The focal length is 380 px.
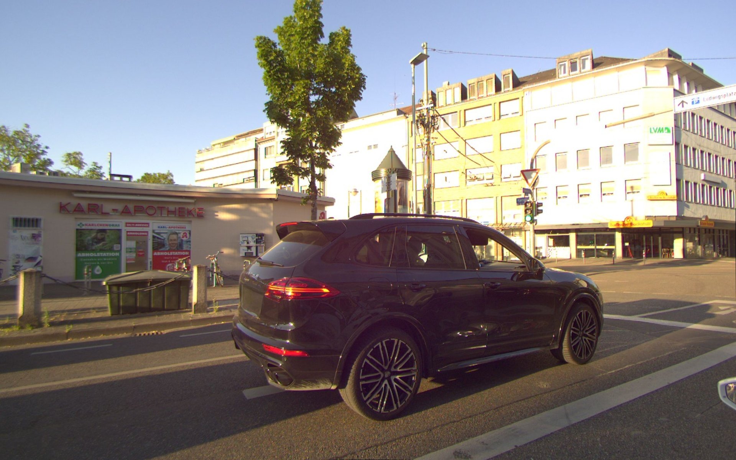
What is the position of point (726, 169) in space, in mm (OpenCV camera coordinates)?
(37292, -6414, 39580)

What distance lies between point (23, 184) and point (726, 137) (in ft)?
187

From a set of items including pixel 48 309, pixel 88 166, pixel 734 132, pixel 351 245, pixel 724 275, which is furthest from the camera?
pixel 734 132

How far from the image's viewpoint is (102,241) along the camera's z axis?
1575 cm

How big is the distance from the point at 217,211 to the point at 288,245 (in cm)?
1584

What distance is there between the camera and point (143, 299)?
8.36 m

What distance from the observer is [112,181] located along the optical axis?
15.6 metres

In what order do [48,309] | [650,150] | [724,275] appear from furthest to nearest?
1. [650,150]
2. [724,275]
3. [48,309]

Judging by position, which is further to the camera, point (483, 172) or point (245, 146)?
point (245, 146)

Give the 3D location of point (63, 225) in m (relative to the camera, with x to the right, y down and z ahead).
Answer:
(-12.19, -0.28, 14.95)

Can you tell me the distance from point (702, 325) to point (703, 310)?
1.83 m

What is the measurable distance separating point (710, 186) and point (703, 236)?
4.76 metres

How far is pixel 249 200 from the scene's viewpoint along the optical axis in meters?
18.2

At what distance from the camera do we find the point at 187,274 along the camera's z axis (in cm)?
874

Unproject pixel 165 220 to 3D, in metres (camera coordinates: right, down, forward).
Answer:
(-9.25, -0.55, 17.00)

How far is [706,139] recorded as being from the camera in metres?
36.8

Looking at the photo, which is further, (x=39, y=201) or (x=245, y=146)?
(x=245, y=146)

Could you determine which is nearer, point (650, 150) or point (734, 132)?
point (650, 150)

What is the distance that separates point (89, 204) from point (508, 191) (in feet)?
113

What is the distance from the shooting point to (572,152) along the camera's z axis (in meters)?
35.1

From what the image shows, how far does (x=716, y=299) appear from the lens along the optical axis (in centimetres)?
924

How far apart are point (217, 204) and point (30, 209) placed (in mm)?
6694

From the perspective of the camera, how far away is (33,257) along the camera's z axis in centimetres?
1436
